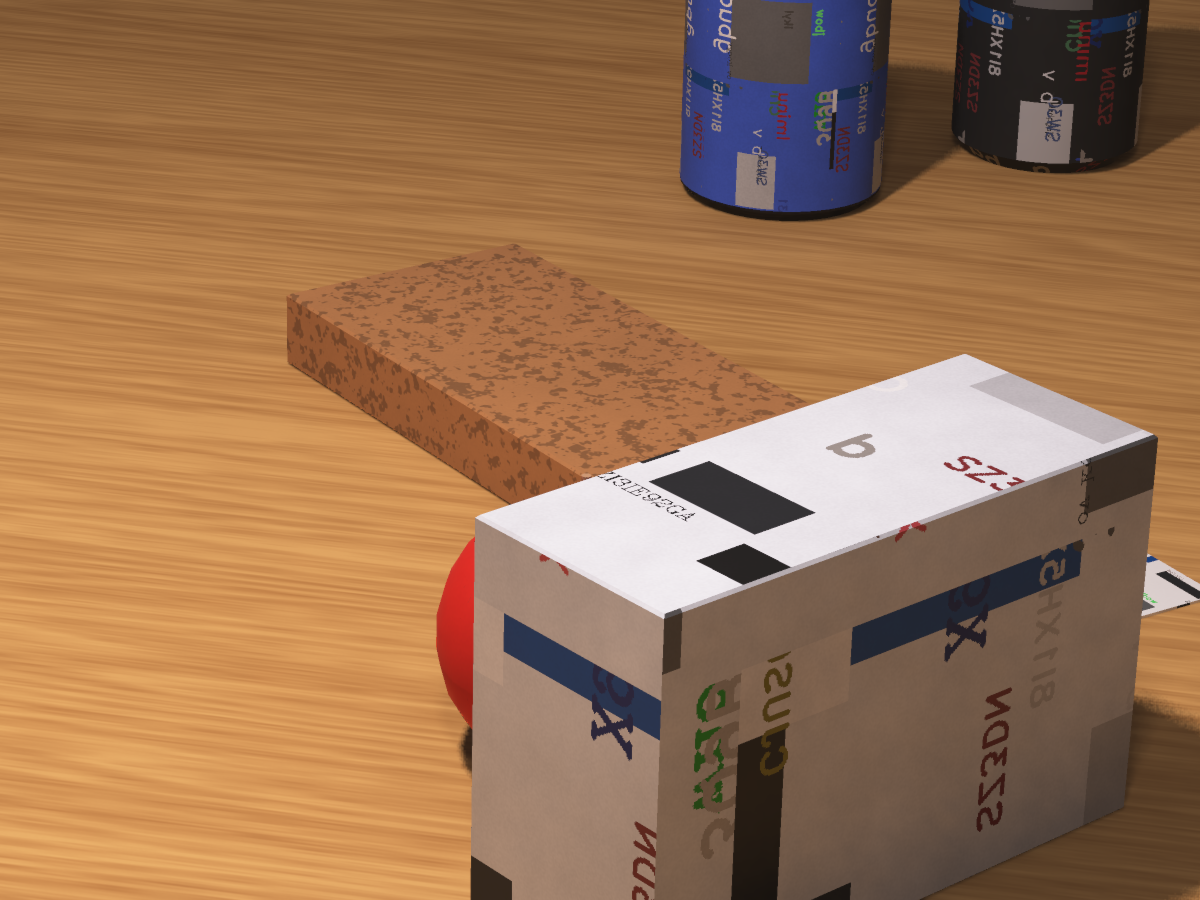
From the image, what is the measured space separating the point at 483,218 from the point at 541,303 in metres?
0.146

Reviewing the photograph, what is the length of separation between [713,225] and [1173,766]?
410mm

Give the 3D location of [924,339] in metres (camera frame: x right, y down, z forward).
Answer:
(0.108, -0.037, 1.248)

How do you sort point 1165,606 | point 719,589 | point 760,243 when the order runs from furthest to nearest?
1. point 760,243
2. point 1165,606
3. point 719,589

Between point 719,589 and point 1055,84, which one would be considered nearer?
point 719,589

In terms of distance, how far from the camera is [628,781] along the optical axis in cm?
84.5

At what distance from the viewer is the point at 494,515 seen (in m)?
0.865

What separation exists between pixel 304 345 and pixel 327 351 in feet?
0.047

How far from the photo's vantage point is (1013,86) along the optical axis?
4.546 feet

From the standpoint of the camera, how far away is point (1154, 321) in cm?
126.8

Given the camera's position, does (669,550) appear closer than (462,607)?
Yes

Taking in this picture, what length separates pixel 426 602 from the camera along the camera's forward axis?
1.059 m

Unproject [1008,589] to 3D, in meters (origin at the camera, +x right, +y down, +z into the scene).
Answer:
(0.098, 0.034, 0.898)

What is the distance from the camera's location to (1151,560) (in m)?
1.094

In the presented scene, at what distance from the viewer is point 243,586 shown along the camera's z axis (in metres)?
1.066

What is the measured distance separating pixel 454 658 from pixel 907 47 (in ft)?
2.130

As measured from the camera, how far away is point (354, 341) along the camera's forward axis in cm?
117.6
